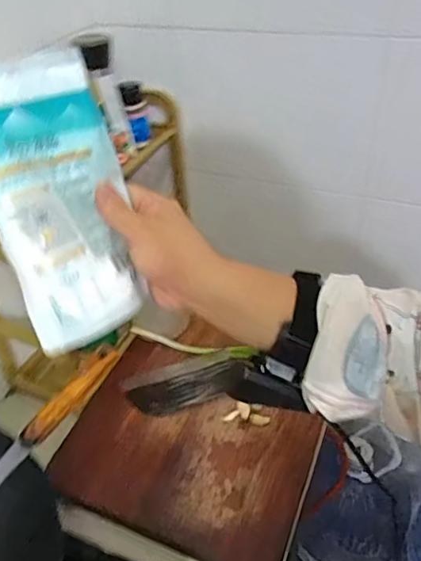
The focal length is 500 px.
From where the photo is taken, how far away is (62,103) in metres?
0.352

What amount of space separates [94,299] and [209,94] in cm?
54.4

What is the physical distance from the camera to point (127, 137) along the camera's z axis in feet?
2.719

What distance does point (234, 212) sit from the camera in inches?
37.83

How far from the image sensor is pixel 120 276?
375 millimetres

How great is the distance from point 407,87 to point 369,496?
83.7cm

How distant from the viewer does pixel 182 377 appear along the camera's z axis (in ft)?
2.694

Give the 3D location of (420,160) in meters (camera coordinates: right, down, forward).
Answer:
(0.319, -0.183, 0.763)

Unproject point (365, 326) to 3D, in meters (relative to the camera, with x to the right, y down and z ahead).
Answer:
(0.112, 0.033, 0.368)

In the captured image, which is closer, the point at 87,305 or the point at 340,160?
the point at 87,305

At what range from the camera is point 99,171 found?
38.4cm

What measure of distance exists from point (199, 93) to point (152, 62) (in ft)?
0.301

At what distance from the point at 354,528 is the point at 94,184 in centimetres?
102.4

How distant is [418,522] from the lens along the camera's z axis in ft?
3.593

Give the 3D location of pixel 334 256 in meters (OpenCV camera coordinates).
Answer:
(0.233, -0.046, 0.951)

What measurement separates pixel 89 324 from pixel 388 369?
219 mm

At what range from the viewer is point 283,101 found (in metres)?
0.744

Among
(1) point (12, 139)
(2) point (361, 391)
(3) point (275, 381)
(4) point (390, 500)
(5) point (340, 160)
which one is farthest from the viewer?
(4) point (390, 500)

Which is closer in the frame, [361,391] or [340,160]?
[361,391]

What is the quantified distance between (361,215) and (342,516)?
662 millimetres

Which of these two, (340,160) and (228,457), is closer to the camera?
(228,457)

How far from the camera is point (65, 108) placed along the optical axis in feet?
1.163

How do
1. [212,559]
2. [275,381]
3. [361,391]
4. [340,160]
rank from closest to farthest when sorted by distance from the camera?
1. [361,391]
2. [275,381]
3. [212,559]
4. [340,160]
